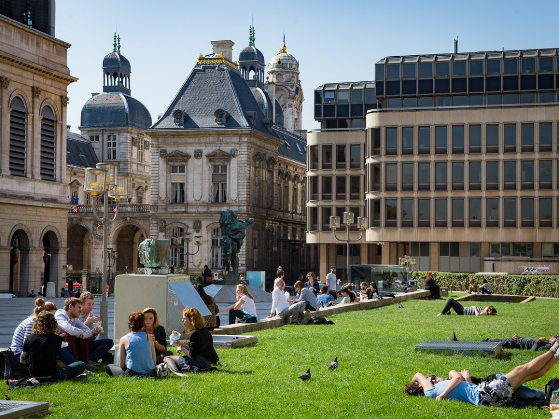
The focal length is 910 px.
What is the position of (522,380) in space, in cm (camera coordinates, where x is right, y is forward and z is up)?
(331, 1236, -233)

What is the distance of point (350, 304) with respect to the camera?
31844 mm

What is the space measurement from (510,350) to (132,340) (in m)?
8.42

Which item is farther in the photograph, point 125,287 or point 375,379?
point 125,287

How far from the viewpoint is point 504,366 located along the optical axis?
1625 cm

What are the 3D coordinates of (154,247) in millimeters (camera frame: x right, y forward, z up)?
(-2777, 20141, -853)

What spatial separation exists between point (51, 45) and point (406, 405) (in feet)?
128

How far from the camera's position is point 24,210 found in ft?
149

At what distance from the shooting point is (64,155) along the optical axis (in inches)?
1935

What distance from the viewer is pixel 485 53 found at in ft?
230

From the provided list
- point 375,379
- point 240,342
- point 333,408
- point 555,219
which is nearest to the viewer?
point 333,408

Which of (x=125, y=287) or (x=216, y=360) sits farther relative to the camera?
(x=125, y=287)

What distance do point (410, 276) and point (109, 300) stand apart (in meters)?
19.1

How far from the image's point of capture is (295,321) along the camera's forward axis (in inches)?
989

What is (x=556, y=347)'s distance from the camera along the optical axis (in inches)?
551

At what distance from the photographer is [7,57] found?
4353 centimetres

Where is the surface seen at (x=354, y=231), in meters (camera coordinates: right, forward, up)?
(6.29, 76.19, -1.81)

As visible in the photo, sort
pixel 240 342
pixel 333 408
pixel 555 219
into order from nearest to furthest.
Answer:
pixel 333 408 → pixel 240 342 → pixel 555 219

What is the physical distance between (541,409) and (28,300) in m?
31.7

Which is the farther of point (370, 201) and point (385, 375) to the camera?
point (370, 201)

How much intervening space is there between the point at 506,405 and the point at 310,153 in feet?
218

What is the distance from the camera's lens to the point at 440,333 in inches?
898

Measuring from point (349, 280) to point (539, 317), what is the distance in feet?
60.1
